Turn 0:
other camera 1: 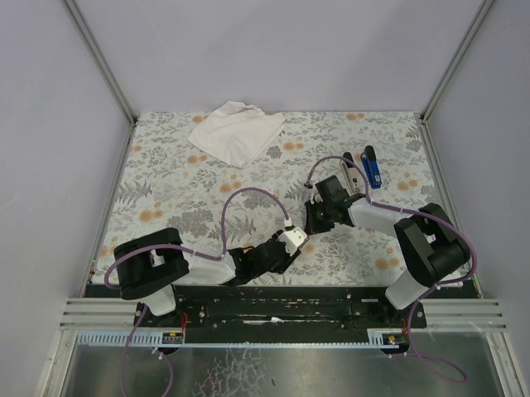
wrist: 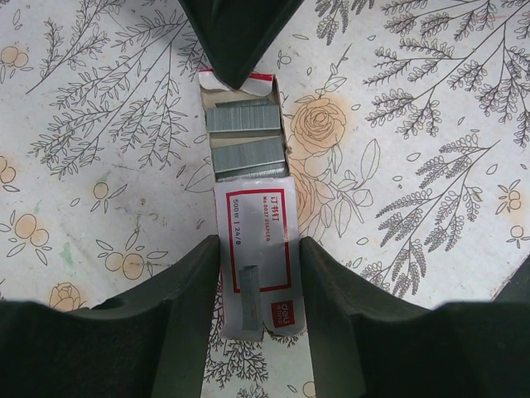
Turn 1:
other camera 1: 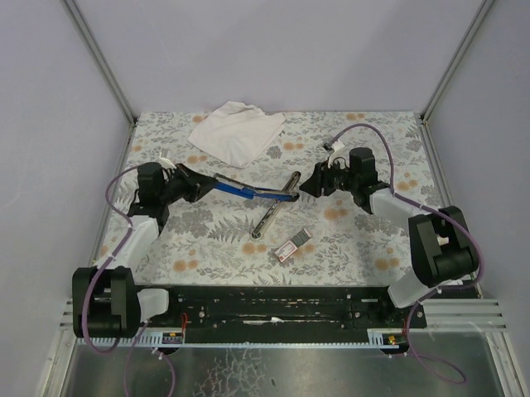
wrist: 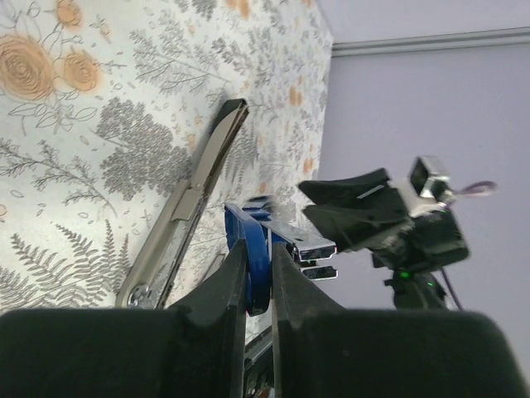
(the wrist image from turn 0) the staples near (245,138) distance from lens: 158 mm
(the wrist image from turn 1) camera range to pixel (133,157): 298 mm
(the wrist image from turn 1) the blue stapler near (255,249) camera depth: 122 mm
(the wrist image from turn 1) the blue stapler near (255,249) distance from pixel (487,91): 885 mm
